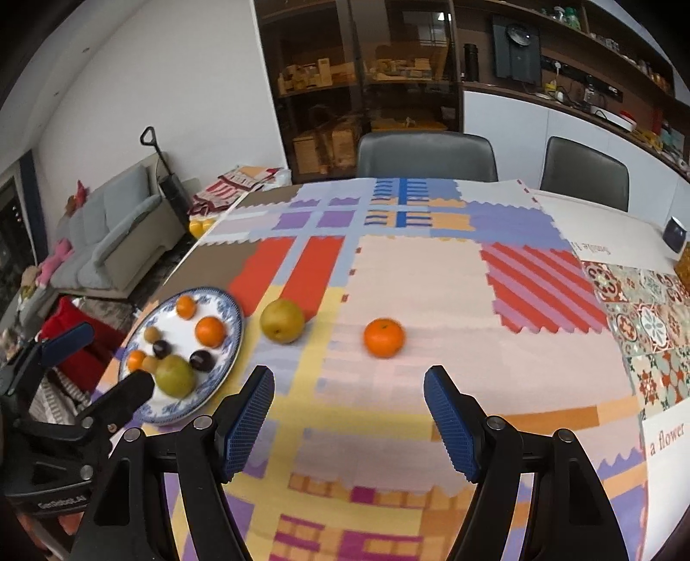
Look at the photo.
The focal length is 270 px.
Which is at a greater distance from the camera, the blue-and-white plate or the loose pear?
blue-and-white plate

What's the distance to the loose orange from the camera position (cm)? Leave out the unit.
25.0

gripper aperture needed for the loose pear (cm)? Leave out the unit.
4.9

